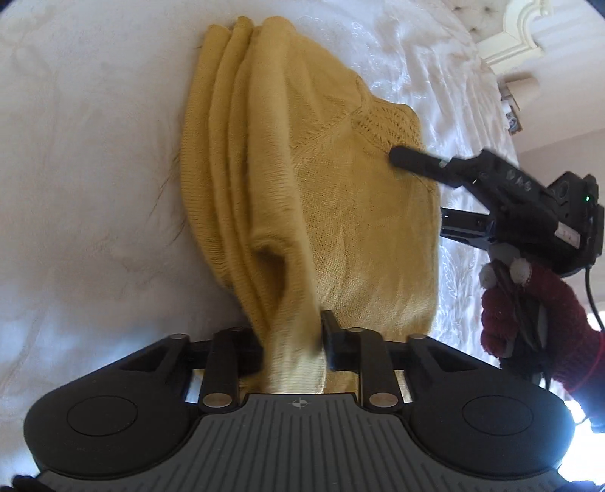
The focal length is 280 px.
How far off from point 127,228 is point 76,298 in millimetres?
39

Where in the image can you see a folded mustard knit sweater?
[302,182]

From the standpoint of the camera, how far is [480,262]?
371 mm

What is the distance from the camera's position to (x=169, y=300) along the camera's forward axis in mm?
118

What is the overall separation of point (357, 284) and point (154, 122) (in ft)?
0.472

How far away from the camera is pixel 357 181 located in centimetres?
18.6

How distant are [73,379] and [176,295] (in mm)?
65

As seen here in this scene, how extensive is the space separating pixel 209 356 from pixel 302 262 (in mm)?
53

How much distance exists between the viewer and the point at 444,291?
28.2 centimetres

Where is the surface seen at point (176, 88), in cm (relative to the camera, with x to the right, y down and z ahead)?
(-6.7, -9.0, 12.4)

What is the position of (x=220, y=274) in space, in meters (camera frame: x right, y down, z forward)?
(-0.037, 0.009, 0.128)

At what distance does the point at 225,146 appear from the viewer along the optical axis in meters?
0.129

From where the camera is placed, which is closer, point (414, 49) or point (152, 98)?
point (152, 98)

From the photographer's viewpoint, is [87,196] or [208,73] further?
[208,73]

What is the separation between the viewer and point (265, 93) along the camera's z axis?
12.5 centimetres

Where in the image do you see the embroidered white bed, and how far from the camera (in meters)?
(93, 151), 0.097 meters

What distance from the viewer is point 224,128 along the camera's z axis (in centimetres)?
13.1

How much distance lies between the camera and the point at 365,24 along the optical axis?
288 millimetres

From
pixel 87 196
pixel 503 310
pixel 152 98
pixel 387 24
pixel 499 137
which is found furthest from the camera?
pixel 499 137
